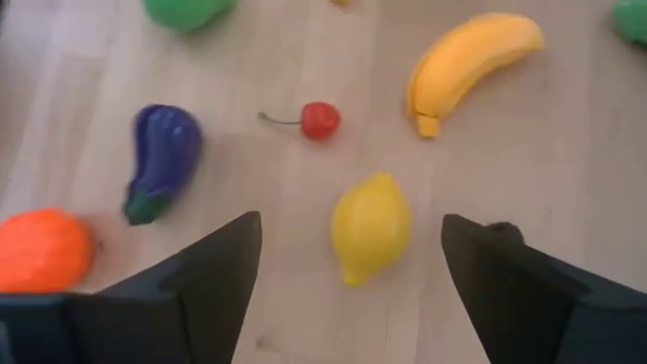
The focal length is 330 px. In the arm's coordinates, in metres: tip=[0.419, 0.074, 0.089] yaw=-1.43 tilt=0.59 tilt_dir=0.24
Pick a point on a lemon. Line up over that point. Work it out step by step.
Lemon: at (371, 226)
Where the gripper would land: (351, 244)
Gap right in the image ≈ 0.010 m
Gap up in the image ≈ 0.009 m
Image right, in the arm's axes = (cos(yaw), sin(yaw)) = (cos(-1.43), sin(-1.43)) = (0.140, -0.990)
Image up, in the arm's axes = (-sin(yaw), cos(yaw)) = (0.990, 0.140)
Move = gap right * image right + gap up * image up = 0.010 * (0.140, -0.990) + 0.009 * (0.990, 0.140) = (0.010, -0.009) m
Goal = tip + move = (0.419, 0.074) + (0.010, -0.009) = (0.429, 0.065) m
Length of the move = sqrt(0.010^2 + (-0.009)^2) = 0.013 m
Already lined up (within 0.02 m)? 0.013 < 0.02, so yes
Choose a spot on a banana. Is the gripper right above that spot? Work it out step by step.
Banana: at (467, 62)
Where the gripper would land: (351, 244)
Gap right in the image ≈ 0.069 m
Gap up in the image ≈ 0.103 m
Image right, in the arm's axes = (cos(yaw), sin(yaw)) = (cos(-1.43), sin(-1.43)) = (0.140, -0.990)
Image up, in the arm's axes = (-sin(yaw), cos(yaw)) = (0.990, 0.140)
Move = gap right * image right + gap up * image up = 0.069 * (0.140, -0.990) + 0.103 * (0.990, 0.140) = (0.112, -0.054) m
Goal = tip + move = (0.419, 0.074) + (0.112, -0.054) = (0.531, 0.020) m
Length of the move = sqrt(0.112^2 + (-0.054)^2) = 0.124 m
Lined up (within 0.02 m)? 0.124 >= 0.02, so no
